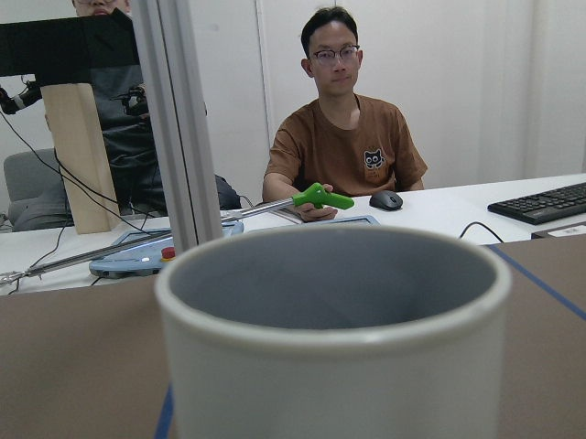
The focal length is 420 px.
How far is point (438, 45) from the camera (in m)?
2.386
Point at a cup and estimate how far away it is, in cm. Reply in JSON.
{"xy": [318, 370], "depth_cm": 7.3}
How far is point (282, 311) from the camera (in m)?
0.142
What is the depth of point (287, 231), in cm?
14.0
